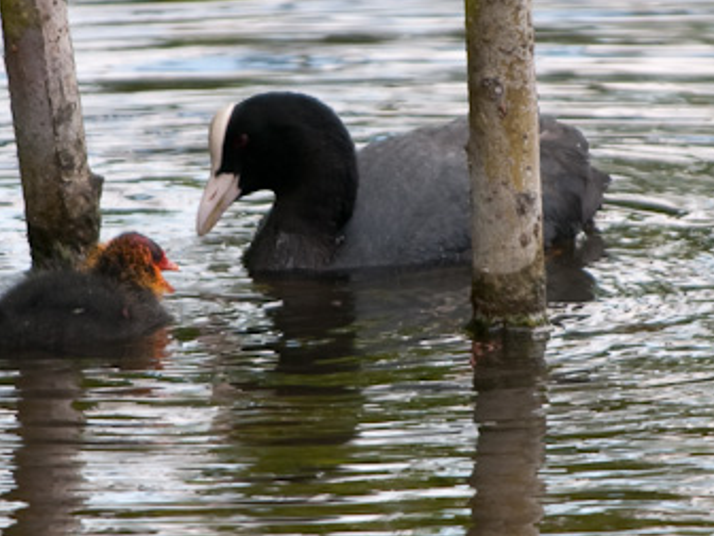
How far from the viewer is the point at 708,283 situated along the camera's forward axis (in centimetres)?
1940

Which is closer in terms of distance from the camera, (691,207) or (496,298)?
(496,298)

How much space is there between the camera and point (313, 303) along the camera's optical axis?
65.5ft

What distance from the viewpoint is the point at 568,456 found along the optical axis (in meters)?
15.8

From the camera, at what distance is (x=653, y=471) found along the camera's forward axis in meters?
15.5

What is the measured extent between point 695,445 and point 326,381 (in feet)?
7.02

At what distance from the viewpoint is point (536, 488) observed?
1534 centimetres

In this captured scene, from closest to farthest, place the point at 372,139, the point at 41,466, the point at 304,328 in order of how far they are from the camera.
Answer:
the point at 41,466 → the point at 304,328 → the point at 372,139

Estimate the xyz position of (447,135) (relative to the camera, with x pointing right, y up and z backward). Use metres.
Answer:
(0.37, 0.55, -21.99)

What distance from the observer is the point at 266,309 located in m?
19.8

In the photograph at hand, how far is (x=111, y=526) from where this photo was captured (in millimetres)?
14894

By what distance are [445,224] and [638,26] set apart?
5522 mm

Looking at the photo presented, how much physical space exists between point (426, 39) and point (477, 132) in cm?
905

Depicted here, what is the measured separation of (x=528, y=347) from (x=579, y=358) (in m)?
0.24

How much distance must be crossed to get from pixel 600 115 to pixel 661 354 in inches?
253

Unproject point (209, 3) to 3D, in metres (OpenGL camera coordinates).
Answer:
(-0.77, 1.38, -27.75)

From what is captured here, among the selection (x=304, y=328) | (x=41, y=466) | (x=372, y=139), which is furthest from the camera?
(x=372, y=139)

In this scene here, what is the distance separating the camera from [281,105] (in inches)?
834

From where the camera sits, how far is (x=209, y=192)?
69.3 ft

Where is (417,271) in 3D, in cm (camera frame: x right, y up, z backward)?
(24, -1, -2117)

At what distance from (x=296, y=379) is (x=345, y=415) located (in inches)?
36.8

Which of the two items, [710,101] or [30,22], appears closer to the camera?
[30,22]

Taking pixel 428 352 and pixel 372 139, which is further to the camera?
pixel 372 139
